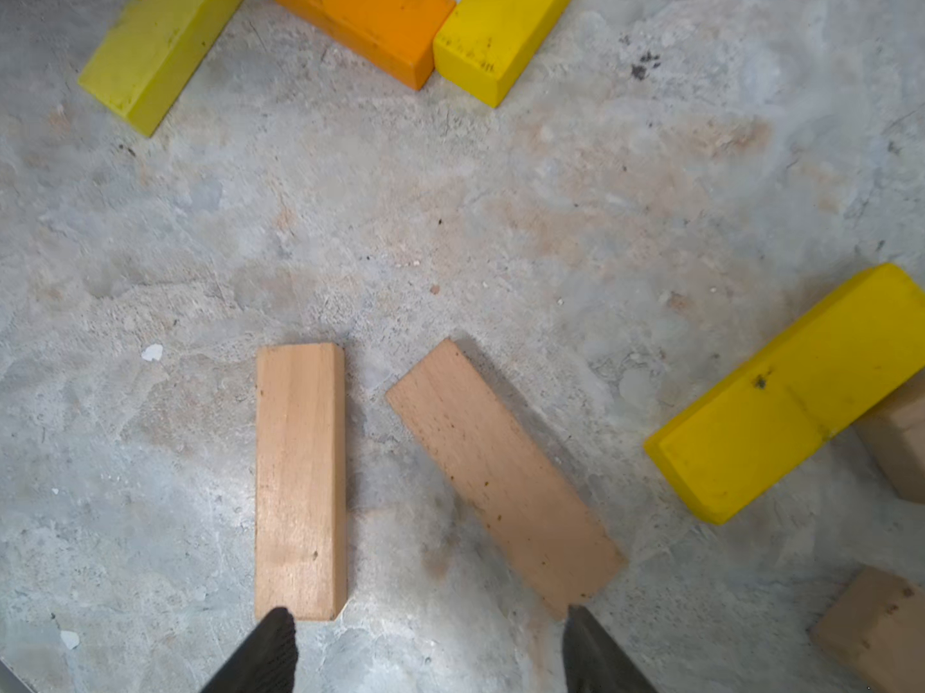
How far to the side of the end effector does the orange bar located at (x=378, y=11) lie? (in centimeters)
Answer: Left 1.8 centimeters.
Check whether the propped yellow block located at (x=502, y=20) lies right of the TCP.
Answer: Yes.
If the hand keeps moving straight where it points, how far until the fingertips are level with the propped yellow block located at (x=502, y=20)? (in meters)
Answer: Approximately 0.135 meters.
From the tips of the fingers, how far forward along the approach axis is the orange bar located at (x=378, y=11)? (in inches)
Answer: Approximately 5.6 inches.
